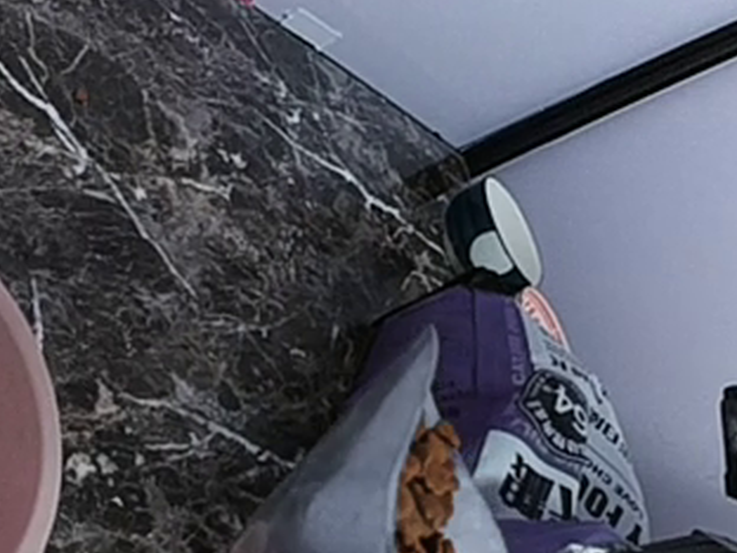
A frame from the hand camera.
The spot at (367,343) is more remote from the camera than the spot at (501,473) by 7.4 inches.
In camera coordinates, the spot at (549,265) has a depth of 37.5 inches.
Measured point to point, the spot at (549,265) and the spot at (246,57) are 19.7 inches apart.
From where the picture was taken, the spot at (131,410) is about 13.7 inches away.
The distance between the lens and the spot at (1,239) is 12.7 inches.
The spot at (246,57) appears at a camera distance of 22.9 inches.
